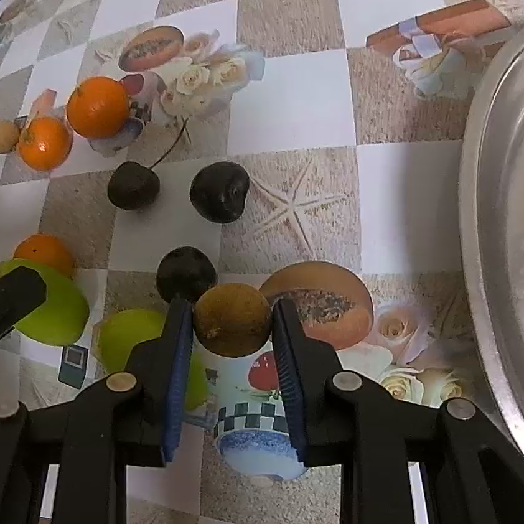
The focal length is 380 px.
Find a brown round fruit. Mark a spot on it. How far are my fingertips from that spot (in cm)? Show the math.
Where the fingertips would meet: pixel (230, 318), depth ~ 12.9 cm
Brown round fruit: pixel (231, 318), depth ~ 11.6 cm
Ahead = object depth - fingertip depth = 11.6 - 12.9 = -1.3 cm
Right of the fingertips ~ 0.0 cm
Down from the fingertips ~ -0.4 cm
Distance = sqrt(ahead**2 + right**2 + down**2) = sqrt((-1.3)**2 + 0.0**2 + (-0.4)**2) = 1.4 cm
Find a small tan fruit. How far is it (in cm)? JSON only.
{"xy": [4, 135], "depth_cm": 25.9}
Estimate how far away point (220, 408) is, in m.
0.156
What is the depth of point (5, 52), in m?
0.343
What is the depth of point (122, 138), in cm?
23.1
